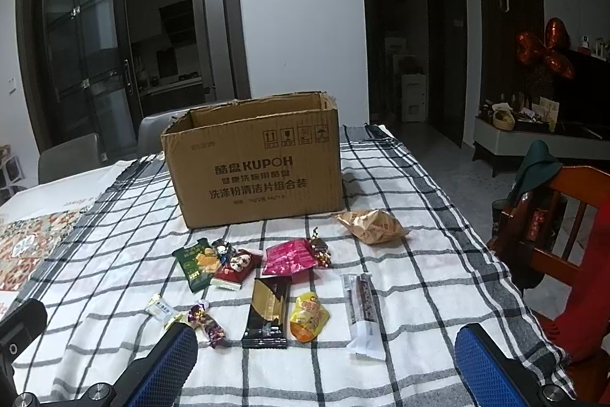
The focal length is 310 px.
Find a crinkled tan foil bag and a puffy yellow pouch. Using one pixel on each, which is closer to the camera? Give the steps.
Crinkled tan foil bag: at (373, 226), depth ≈ 35.1 cm
Puffy yellow pouch: at (309, 318), depth ≈ 27.4 cm
Compare the depths: 27.4 < 35.1
Answer: puffy yellow pouch
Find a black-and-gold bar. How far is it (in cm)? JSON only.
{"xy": [267, 312], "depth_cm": 28.6}
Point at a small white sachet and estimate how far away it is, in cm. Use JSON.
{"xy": [160, 306], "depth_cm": 29.8}
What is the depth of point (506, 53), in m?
1.952
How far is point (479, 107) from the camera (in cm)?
228.1
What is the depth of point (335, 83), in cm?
145.6
